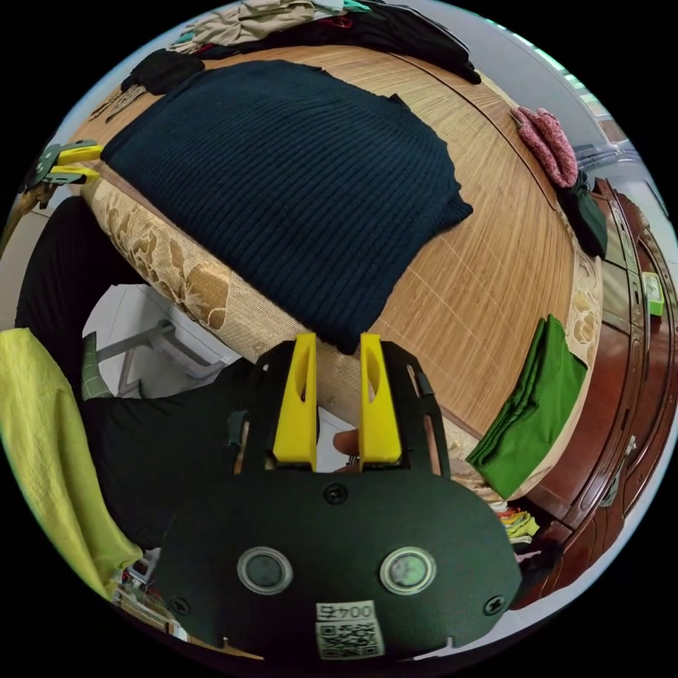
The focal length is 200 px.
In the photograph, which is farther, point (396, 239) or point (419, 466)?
point (396, 239)

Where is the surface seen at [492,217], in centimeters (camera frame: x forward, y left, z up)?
(24.5, -28.2, 22.7)

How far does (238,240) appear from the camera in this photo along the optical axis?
0.157 metres

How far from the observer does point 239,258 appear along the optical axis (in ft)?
0.539

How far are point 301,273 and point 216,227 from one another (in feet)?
0.317

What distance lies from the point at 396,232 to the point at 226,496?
225 millimetres

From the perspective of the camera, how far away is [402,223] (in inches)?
6.92

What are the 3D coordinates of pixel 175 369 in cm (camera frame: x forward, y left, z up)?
(55.9, 56.9, -8.7)

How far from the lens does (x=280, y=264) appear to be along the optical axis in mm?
170

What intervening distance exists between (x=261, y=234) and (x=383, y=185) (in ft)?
0.467

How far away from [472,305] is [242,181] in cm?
32.8

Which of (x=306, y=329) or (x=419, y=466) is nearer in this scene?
(x=419, y=466)

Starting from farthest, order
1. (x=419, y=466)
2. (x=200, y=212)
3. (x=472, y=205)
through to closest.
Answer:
(x=472, y=205)
(x=200, y=212)
(x=419, y=466)

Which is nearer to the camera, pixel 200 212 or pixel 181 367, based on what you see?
pixel 200 212

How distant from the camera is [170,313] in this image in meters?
0.662

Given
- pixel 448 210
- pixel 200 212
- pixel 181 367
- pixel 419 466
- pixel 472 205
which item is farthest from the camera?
pixel 181 367

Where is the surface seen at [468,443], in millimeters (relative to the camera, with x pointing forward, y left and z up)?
(285, -239, -180)

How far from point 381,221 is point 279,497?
0.219m

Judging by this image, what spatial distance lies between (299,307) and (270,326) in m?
0.044

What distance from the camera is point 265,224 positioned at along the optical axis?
157mm

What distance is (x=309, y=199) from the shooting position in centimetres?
16.1

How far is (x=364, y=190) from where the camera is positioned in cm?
17.0

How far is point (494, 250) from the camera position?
25.1 cm
